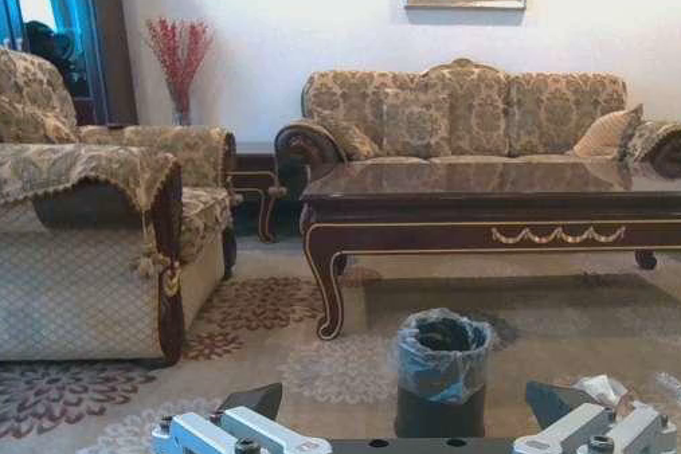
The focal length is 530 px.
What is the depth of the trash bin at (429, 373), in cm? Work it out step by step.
Actual span ≈ 19.9 cm
Edge pixels: (398, 373), (485, 373)
Apparent span = 485 − 398 = 87 px
Depth = focal length × actual span ÷ apparent span = 530 × 19.9 ÷ 87 = 121.2 cm
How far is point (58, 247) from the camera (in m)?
1.464
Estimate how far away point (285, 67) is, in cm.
349.1
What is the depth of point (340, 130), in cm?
288.3
